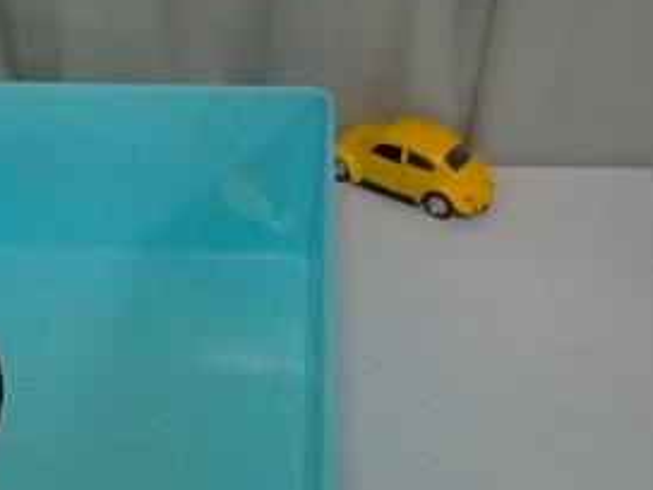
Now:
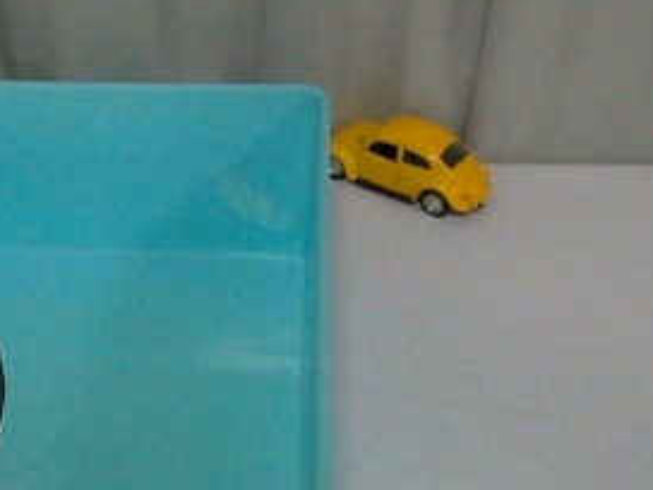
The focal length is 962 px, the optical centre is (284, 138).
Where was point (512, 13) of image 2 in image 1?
[516, 16]
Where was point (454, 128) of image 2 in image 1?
[458, 131]
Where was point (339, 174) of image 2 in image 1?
[343, 175]
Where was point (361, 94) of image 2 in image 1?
[365, 97]
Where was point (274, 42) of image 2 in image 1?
[279, 43]
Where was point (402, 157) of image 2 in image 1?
[406, 159]
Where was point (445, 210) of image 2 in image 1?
[449, 212]
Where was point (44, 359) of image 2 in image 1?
[47, 359]
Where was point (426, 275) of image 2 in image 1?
[429, 277]
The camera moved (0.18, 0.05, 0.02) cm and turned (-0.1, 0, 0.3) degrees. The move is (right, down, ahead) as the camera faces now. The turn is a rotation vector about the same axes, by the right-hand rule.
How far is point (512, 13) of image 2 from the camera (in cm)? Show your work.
Same point in image 1: (516, 16)
Lens distortion: small
With the camera's turn undone = (516, 16) rotated by (0.1, 0, -0.3) degrees = (515, 13)
Parallax in x = 515 - 512 = 3 px, too small to triangulate
Depth by eye ~ 54.3 cm
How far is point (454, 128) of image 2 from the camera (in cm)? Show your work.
Same point in image 1: (458, 131)
Lens distortion: small
With the camera's turn undone = (458, 131) rotated by (0.1, 0, -0.3) degrees = (458, 128)
Parallax in x = 458 - 454 = 4 px, too small to triangulate
Depth by eye ~ 60.8 cm
